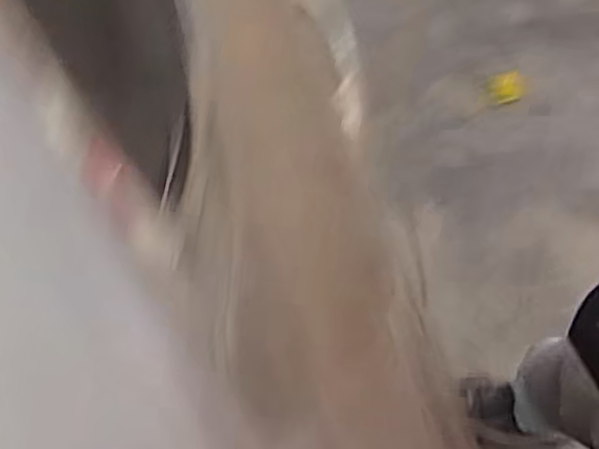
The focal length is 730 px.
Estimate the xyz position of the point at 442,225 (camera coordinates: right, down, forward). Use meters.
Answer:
(0.304, 0.001, 1.578)

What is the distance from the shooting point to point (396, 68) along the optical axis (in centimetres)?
167.5

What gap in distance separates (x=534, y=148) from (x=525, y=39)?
0.272 m

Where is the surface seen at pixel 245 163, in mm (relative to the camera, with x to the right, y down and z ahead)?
(-43, -48, 574)

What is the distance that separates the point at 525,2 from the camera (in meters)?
1.774

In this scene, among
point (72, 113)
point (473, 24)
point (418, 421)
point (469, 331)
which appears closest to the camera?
point (72, 113)

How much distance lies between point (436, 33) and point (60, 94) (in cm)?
146.6

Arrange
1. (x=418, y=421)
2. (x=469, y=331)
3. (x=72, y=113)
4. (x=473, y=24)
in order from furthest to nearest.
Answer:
(x=473, y=24), (x=469, y=331), (x=418, y=421), (x=72, y=113)

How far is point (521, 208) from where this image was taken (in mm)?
1634

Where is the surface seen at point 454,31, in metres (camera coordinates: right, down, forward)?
(0.359, -0.448, 1.723)

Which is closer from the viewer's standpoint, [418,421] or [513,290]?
[418,421]

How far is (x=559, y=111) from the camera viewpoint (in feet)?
5.635

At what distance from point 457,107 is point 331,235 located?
116.3 cm

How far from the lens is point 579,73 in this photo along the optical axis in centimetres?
174.5

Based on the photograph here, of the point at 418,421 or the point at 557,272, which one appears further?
the point at 557,272

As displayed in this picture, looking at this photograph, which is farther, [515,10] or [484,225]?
[515,10]

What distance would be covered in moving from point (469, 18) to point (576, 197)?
1.581ft

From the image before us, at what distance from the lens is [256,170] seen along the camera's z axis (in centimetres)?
57.9

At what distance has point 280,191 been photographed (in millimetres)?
589

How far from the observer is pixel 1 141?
13.20 inches

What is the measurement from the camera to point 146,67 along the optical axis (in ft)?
1.657

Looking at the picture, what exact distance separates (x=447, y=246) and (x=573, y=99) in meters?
0.482

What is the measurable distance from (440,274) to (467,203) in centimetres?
16.8
